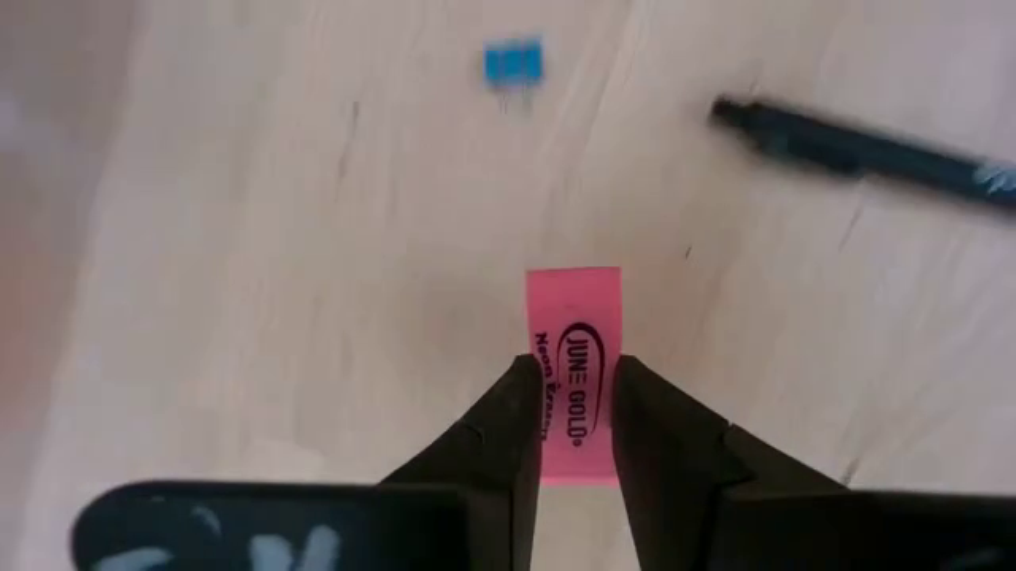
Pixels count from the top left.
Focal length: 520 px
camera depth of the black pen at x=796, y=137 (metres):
0.130
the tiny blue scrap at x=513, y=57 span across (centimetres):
1.6
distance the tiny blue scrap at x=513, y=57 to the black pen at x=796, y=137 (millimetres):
77
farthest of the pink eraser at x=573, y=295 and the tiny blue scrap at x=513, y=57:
tiny blue scrap
